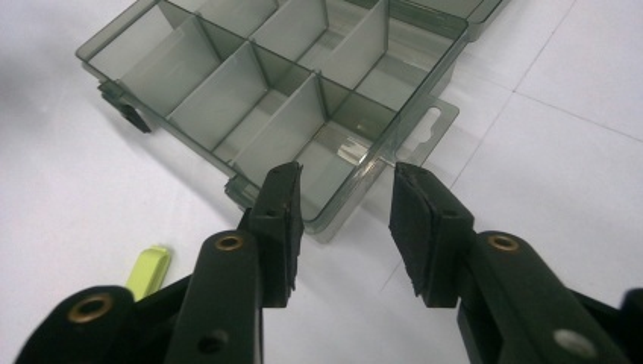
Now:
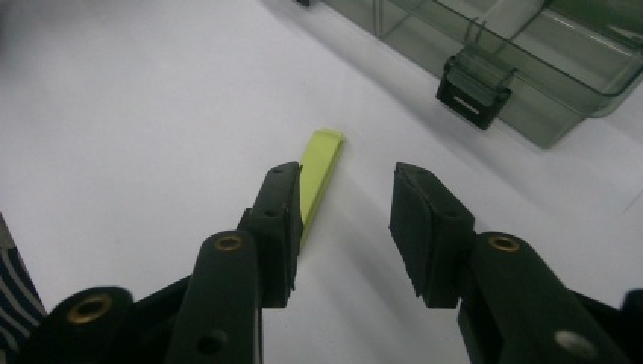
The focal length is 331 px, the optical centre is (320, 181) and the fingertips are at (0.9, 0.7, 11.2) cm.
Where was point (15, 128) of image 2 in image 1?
out of view
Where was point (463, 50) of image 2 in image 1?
[234, 179]
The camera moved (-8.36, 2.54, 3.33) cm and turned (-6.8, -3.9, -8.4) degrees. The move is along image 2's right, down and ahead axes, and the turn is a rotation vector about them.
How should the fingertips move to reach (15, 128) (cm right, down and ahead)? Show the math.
Match in image 1: out of view, so can't triangulate
Estimated depth ≈ 20.2 cm
Right of the camera ≈ -18.8 cm
Down from the camera ≈ -3.3 cm
From the fingertips = (right, down, depth) - fingertips = (-18.8, -3.3, 20.2) - (0.9, 0.7, 11.2) = (-19.7, -4.0, 9.0) cm
Is that point where the fingertips would close? no
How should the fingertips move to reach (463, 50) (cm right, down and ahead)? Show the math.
Match in image 1: (234, 179)
Lens distortion: small
Without the rotation = (234, 179) rotated by (6.8, 3.9, 8.4) degrees = (261, 129)
Shift in x = 261 - 463 = -202 px
Pixels from centre = 261 - 320 = -59 px
Depth = (focal length * move right - pixels from centre * move ahead) / shift = (331 * (-8.36) - (-59) * 3.33) / (-202) = (-2767.16 - (-196.47)) / (-202) = -2570.69 / (-202) = 12.7 cm
Right of the camera = (x - centre x) * depth / focal length = (463 - 320) * 12.7 / 331 = 5.5 cm
Down from the camera = (y - centre y) * depth / focal length = (50 - 181) * 12.7 / 331 = -5.0 cm
From the fingertips = (right, down, depth) - fingertips = (5.5, -5.0, 12.7) - (0.9, 0.7, 11.2) = (4.6, -5.7, 1.5) cm
Is that point where the fingertips would close? no
